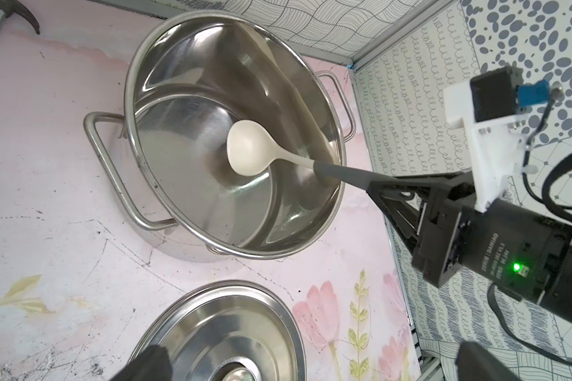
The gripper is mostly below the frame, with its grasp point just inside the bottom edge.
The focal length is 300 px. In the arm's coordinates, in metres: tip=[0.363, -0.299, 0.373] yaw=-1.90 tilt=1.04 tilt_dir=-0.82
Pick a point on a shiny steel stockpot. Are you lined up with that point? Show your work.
Shiny steel stockpot: at (186, 248)
Where the gripper would land, going straight down: (123, 332)
Offset right in the image ≈ 0.052 m
Offset up in the image ≈ 0.097 m
Image right, in the arm's axes = (cos(yaw), sin(yaw)) = (cos(-1.90), sin(-1.90)) = (-0.323, -0.946)
Image up, in the arm's axes = (-sin(yaw), cos(yaw)) = (0.946, -0.323)
Move = offset right × image right + offset up × image up = 0.052 × (-0.323, -0.946) + 0.097 × (0.946, -0.323) = (0.075, -0.081) m
New position = tip + move = (0.363, -0.299) + (0.075, -0.081) = (0.438, -0.380) m
Length of the move = √(0.075² + (-0.081)²) = 0.110 m
Lined up (within 0.02 m)? 0.110 ≥ 0.02, so no
